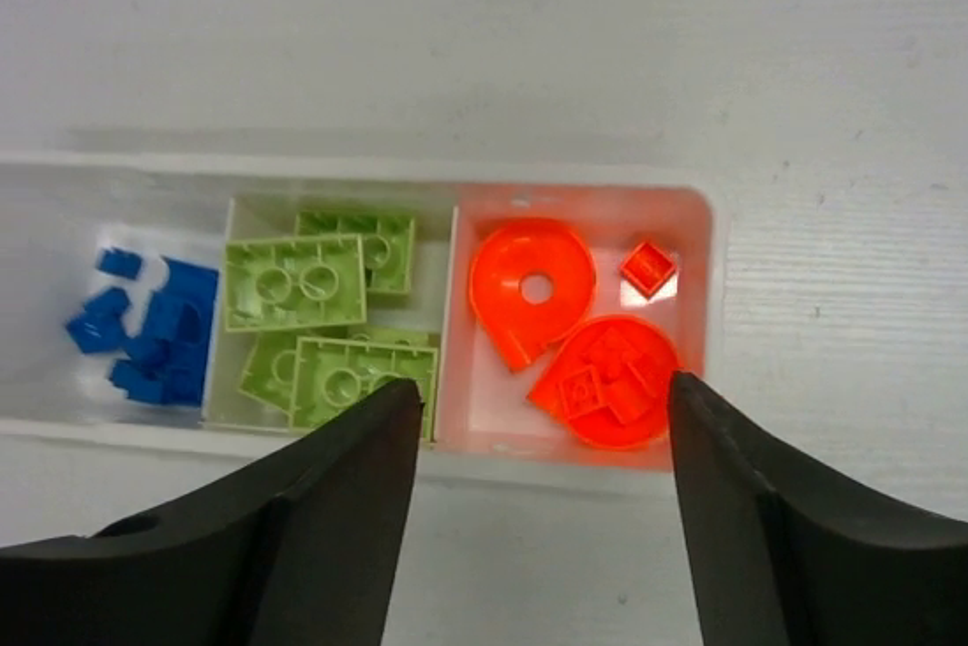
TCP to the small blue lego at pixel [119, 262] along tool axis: 11.8 centimeters
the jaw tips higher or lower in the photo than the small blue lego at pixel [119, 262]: lower
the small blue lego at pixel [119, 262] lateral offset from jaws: left 18.2 centimeters
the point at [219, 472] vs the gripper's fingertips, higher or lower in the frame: lower
